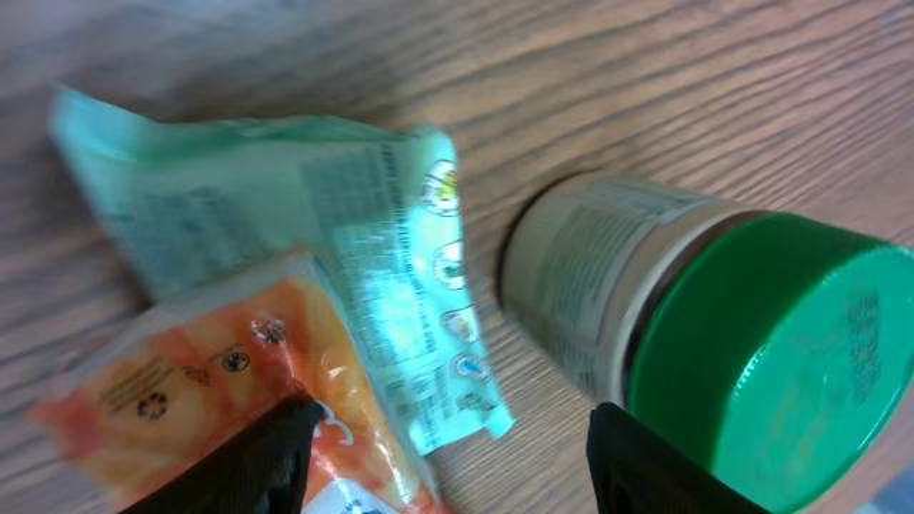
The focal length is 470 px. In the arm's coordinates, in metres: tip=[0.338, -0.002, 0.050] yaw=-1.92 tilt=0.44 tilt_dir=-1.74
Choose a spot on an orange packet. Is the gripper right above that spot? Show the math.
Orange packet: at (202, 386)
Spot straight below the gripper: (400, 347)
Error right in the image ≈ -0.045 m
Error up in the image ≈ 0.008 m (as if seen from straight overhead; perspective puts the point's pixel below the landing spot)
Image right, in the arm's axes = (cos(yaw), sin(yaw)) = (cos(-1.92), sin(-1.92)) = (-0.342, -0.940)
Image up, in the arm's axes = (-sin(yaw), cos(yaw)) = (0.940, -0.342)
Move = error right * image right + error up * image up = -0.045 * (-0.342, -0.940) + 0.008 * (0.940, -0.342) = (0.023, 0.040) m
Target = tip + move = (0.338, -0.002) + (0.023, 0.040) = (0.361, 0.038) m
Distance to move = sqrt(0.023^2 + 0.040^2) = 0.046 m
Lined up (within 0.02 m)? 0.046 >= 0.02, so no
